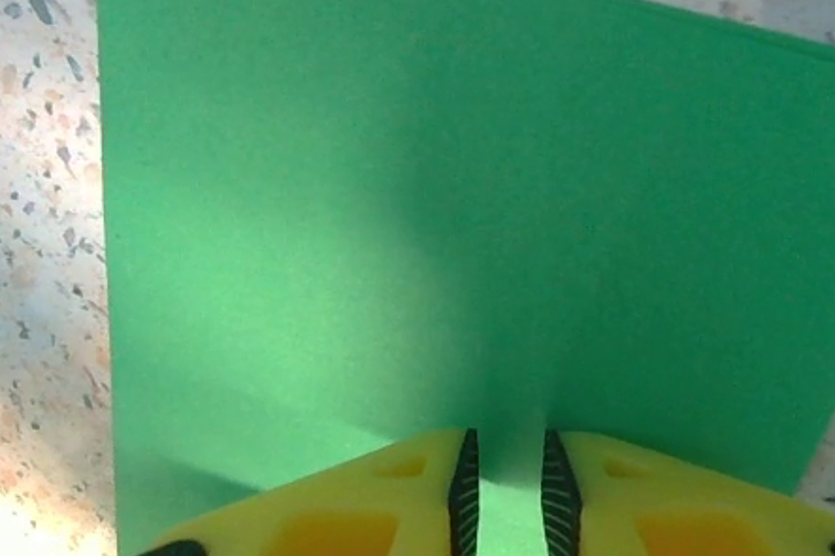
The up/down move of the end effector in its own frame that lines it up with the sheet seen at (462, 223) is 1.2 in up.
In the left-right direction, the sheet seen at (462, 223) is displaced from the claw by 0.2 in left.
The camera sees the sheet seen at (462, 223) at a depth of 3.3 in.
